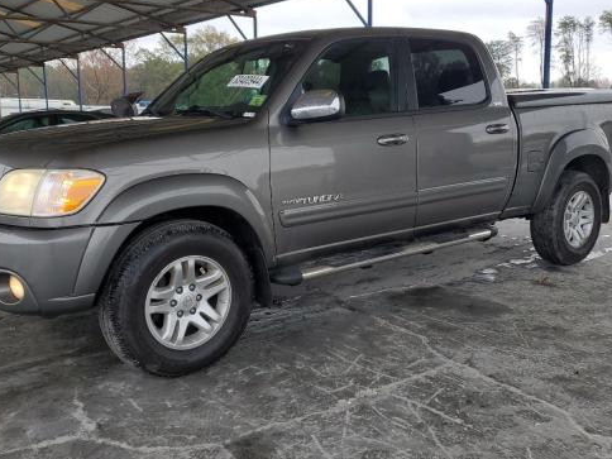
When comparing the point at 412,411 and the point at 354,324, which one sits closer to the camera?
the point at 412,411

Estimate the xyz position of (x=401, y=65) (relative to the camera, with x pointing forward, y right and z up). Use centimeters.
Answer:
(398, 63, 109)

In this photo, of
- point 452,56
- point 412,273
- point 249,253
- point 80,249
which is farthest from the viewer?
point 412,273

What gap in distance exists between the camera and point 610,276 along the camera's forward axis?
5062 millimetres

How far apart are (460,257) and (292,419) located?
10.9 ft

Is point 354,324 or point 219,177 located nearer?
point 219,177

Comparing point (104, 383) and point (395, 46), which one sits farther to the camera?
point (395, 46)

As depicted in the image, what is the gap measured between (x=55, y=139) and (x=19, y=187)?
367mm

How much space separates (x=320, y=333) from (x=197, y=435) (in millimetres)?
1324

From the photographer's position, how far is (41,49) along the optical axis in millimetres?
28491

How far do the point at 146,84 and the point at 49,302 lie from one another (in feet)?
177

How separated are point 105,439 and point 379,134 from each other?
2.28 meters

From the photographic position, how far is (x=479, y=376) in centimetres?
321

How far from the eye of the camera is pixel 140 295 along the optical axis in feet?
9.72

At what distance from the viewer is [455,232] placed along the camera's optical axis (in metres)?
4.40

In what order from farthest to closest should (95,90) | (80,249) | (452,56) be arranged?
(95,90) > (452,56) > (80,249)

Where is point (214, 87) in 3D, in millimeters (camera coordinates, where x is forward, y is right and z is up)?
(3935, -607, 937)

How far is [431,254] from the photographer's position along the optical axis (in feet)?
19.0

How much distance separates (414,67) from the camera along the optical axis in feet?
13.2

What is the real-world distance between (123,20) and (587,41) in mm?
40816

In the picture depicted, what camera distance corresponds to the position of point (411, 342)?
12.0 feet

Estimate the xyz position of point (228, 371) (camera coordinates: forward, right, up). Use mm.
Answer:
(3292, -423, -768)

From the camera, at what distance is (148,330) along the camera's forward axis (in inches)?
119
